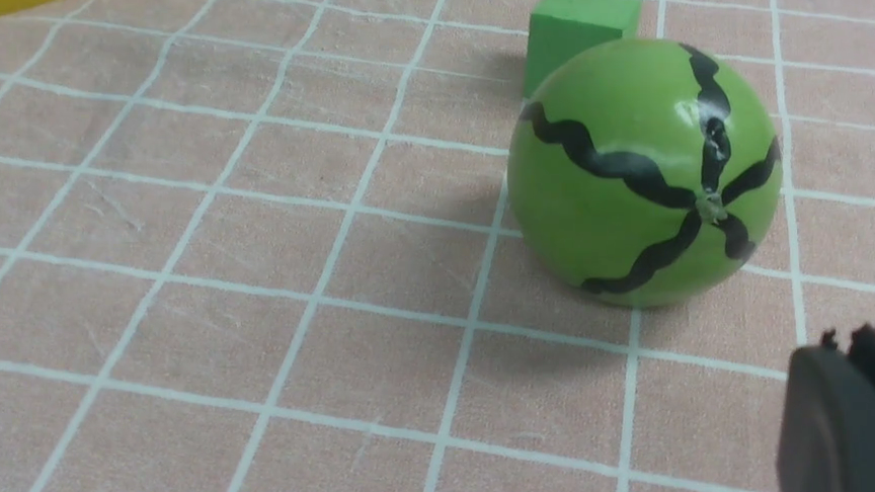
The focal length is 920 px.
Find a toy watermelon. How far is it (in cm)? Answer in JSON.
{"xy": [644, 166], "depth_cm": 22.6}
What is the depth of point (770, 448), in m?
0.240
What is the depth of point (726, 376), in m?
0.256
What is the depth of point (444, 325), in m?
0.269
